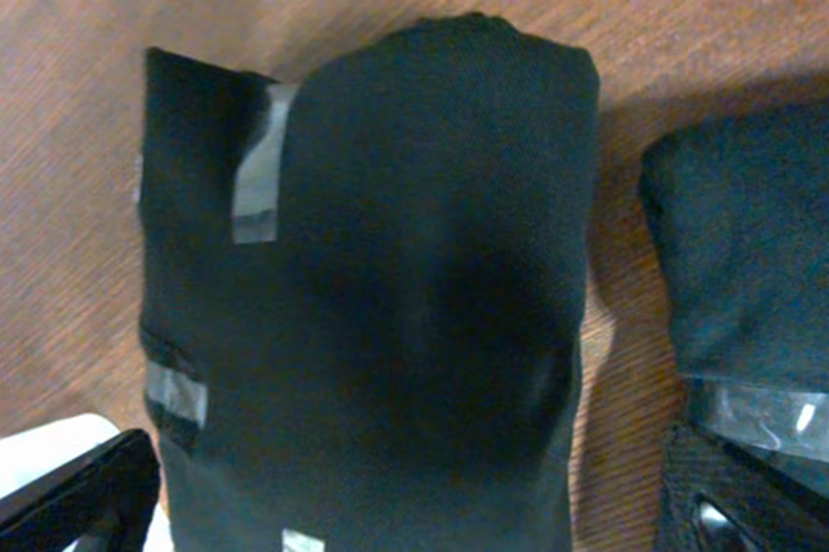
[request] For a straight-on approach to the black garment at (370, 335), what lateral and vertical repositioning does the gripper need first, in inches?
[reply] Left: 0.2 inches, then up: 0.3 inches.
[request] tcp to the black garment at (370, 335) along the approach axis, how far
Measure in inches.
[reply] About 1.3 inches.
